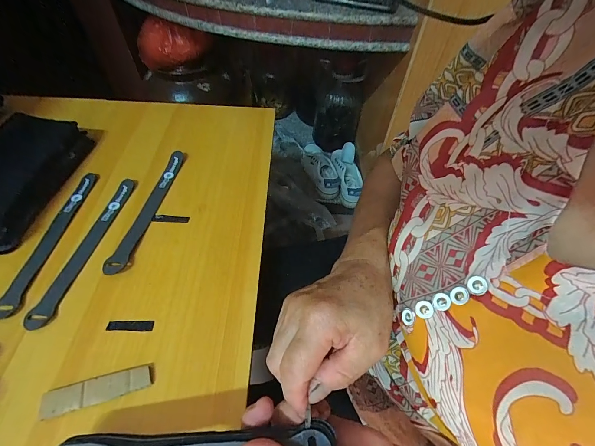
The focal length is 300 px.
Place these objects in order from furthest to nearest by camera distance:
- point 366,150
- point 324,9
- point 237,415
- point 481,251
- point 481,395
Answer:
1. point 366,150
2. point 324,9
3. point 237,415
4. point 481,251
5. point 481,395

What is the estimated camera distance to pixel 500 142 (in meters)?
0.193

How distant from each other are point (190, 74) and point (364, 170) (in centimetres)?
69.3

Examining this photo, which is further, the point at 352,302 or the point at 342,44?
the point at 342,44

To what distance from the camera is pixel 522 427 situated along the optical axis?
153 mm

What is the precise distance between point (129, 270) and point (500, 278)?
13.47 inches

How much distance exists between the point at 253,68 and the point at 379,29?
58.1 centimetres

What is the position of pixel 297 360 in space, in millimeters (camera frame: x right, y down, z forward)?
(0, 86, 186)

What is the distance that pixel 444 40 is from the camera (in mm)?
588

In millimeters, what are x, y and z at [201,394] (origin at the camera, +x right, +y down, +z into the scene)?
(-85, 152, 263)

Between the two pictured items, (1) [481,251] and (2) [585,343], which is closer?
(2) [585,343]

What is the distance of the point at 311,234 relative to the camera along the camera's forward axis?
0.904 m

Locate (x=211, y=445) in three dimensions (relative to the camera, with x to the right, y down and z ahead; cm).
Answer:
(-5.8, 14.9, 19.8)

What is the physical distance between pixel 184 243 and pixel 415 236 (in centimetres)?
25.8

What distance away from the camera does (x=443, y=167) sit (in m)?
0.230

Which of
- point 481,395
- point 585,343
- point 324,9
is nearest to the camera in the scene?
point 585,343

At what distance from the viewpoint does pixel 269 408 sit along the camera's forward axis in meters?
0.211

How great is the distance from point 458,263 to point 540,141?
87 mm

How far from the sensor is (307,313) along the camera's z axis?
193mm

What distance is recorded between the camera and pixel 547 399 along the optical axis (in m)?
0.150

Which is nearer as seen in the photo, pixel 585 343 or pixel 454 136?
pixel 585 343

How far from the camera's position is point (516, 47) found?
192 millimetres

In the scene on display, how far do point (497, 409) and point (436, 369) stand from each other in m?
0.036
